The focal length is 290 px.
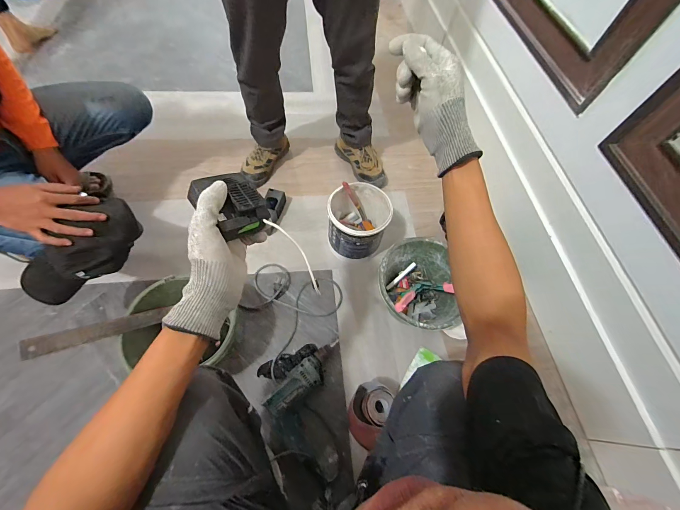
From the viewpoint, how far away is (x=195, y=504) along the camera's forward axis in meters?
0.330

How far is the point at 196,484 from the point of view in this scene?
33.0 cm

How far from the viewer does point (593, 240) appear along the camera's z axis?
2.377ft

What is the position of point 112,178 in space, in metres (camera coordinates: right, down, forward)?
(-0.864, -0.292, 1.091)

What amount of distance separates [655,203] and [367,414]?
0.754m

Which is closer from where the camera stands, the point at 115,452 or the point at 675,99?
the point at 115,452

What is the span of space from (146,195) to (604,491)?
1.719 m

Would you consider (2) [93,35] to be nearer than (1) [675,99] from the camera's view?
No

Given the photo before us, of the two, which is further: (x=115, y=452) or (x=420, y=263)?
(x=420, y=263)

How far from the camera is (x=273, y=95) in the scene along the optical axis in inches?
35.06

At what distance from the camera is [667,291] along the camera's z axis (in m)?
0.577

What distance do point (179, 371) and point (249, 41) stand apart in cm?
72.9

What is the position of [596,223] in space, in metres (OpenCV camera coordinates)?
(0.640, -0.079, 0.720)

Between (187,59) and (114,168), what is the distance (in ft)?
2.634

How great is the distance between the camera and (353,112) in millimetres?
957

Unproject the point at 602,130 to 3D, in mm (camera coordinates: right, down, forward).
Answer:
(627, -298, 688)

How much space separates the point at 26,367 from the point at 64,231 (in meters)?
0.497

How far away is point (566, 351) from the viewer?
80.6 cm

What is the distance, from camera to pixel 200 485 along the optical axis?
0.333m

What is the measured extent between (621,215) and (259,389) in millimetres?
982

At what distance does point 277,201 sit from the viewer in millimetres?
1011

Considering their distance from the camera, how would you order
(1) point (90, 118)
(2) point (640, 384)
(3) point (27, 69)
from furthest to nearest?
(3) point (27, 69), (1) point (90, 118), (2) point (640, 384)

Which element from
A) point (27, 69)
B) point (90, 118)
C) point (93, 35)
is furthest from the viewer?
point (93, 35)
